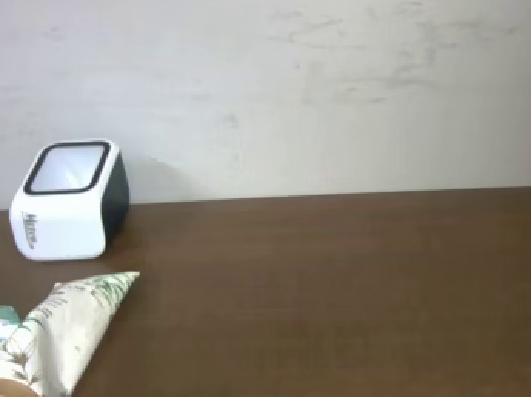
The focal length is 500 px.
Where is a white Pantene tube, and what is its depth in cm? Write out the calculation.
Position in the image: (26, 379)
Edges: (9, 339), (71, 393)
Span in pixels = √((71 − 9)² + (393 − 339)²) = 82 px
Physical span ≈ 5.4 cm
Depth = focal length × physical span ÷ span in pixels = 500 × 5.4 ÷ 82 = 32.9 cm
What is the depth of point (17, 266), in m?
0.500
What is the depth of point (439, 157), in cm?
61.9
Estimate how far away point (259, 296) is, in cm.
44.2
